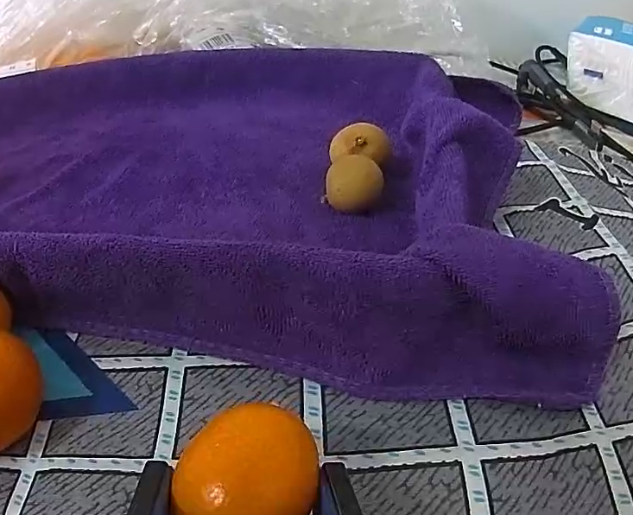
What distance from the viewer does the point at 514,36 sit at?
45.8 centimetres

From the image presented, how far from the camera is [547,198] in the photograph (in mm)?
234

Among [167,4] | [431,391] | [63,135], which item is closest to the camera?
[431,391]

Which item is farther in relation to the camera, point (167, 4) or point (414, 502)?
point (167, 4)

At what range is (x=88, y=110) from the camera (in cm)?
32.8

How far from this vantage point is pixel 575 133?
30.6cm

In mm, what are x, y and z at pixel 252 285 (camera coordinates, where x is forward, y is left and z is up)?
(151, 18, -8)

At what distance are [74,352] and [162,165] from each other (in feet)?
0.407

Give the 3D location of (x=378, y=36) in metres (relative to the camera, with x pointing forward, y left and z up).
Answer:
(0.387, -0.051, 0.171)

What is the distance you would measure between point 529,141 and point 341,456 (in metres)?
0.224

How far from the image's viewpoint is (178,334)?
0.166 m

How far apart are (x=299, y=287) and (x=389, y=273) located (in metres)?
0.025

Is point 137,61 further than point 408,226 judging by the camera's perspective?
Yes

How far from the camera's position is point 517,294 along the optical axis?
0.459 ft

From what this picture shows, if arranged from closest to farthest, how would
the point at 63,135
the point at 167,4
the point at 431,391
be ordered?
the point at 431,391, the point at 63,135, the point at 167,4

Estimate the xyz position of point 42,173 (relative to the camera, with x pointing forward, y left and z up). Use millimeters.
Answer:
(267, 149, 52)

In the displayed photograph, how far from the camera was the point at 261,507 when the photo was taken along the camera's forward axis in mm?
93

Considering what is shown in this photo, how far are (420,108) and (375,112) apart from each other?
0.058 m

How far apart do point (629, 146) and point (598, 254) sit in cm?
16.0

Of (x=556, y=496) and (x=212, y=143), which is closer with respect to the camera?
(x=556, y=496)

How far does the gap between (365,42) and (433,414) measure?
0.314 m

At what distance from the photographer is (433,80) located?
0.272 metres

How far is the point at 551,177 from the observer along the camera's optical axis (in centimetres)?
24.6
